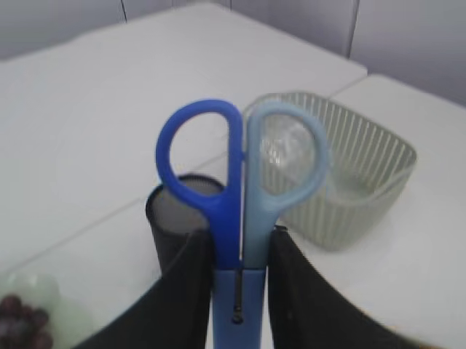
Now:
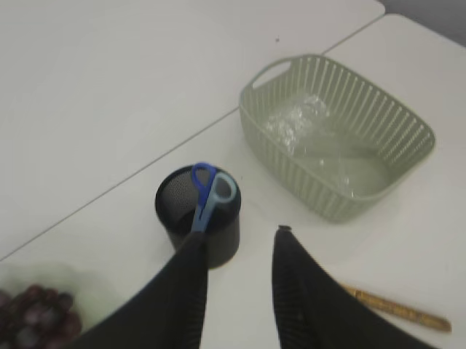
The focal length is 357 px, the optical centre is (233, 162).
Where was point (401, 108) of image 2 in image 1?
[382, 132]
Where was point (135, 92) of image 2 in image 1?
[139, 136]
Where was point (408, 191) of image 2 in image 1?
[402, 214]
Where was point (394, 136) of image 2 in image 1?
[381, 160]
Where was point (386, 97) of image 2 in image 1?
[369, 124]
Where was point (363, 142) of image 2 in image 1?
[353, 171]
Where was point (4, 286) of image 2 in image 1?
out of view
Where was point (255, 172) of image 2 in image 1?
hidden
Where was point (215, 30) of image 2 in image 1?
[215, 89]
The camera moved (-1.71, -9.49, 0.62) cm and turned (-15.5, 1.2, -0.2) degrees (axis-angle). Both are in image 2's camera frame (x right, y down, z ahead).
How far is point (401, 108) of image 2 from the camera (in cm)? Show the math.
In image 1: (382, 132)
Lens distortion: small
With the camera's turn undone = (382, 132) rotated by (15.5, -1.2, 0.2) degrees = (382, 31)
Disparity in y = 31 - 108 = -77 px
Pixels from centre = 31 - 162 = -131 px
Depth = (focal length × move down - pixels from centre × move ahead) / disparity = (357 × (-9.49) - (-131) × 0.62) / (-77) = (-3387.93 - (-81.22)) / (-77) = -3306.71 / (-77) = 42.9 cm
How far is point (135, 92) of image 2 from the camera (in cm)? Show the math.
In image 1: (139, 136)
Lens distortion: small
With the camera's turn undone = (139, 136) rotated by (15.5, -1.2, 0.2) degrees = (125, 34)
Disparity in y = 34 - 92 = -58 px
Pixels from centre = 34 - 162 = -128 px
Depth = (focal length × move down - pixels from centre × move ahead) / disparity = (357 × (-9.49) - (-128) × 0.62) / (-58) = (-3387.93 - (-79.36)) / (-58) = -3308.57 / (-58) = 57.0 cm
